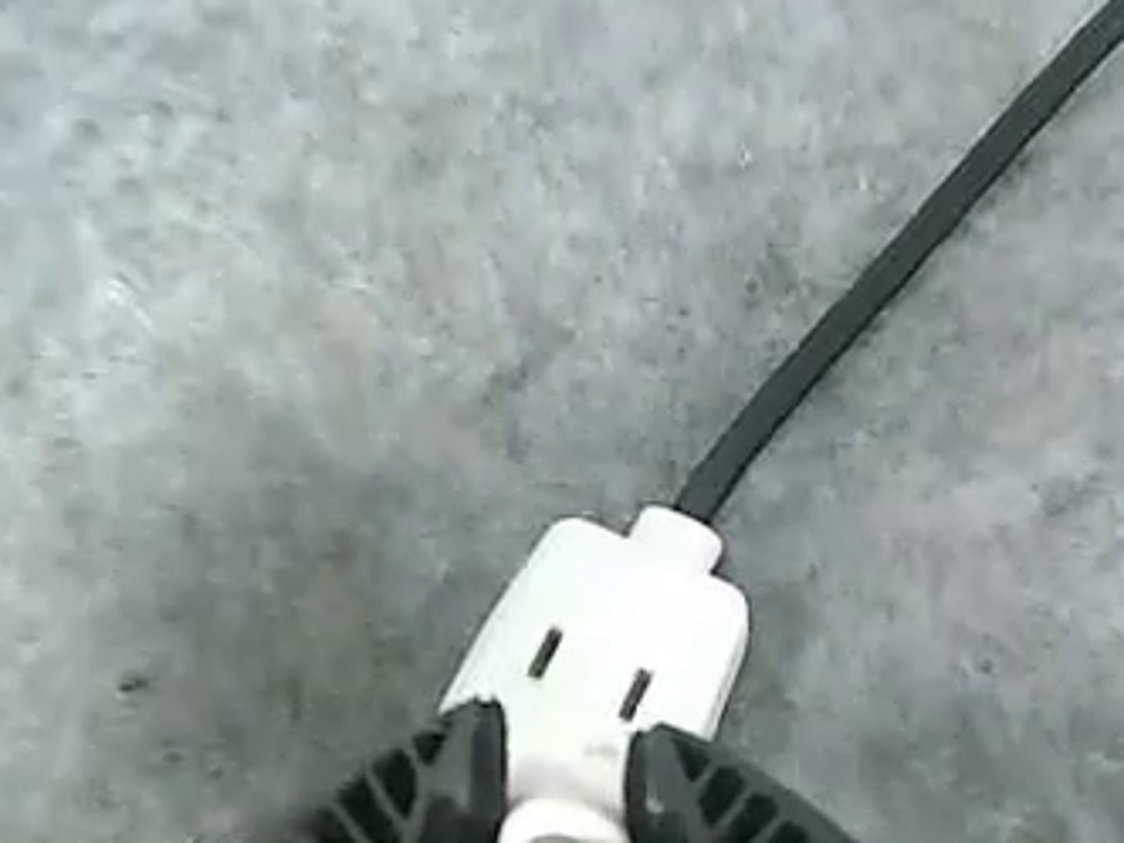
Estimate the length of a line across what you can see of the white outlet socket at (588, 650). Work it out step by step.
True size ≈ 3.0 cm
Edges: (506, 593), (709, 734)
Size in pixels = √((709 - 506)² + (734 - 593)²) = 247 px
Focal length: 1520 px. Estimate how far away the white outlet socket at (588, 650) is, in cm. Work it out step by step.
Distance from the camera = focal length · true size / size in pixels = 1520 · 3.0 / 247 = 18.5 cm
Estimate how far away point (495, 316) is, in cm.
21.9
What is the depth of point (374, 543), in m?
0.21
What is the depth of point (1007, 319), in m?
0.21
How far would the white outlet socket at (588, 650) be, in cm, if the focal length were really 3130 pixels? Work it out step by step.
Distance from the camera = focal length · true size / size in pixels = 3130 · 3.0 / 247 = 38.0 cm
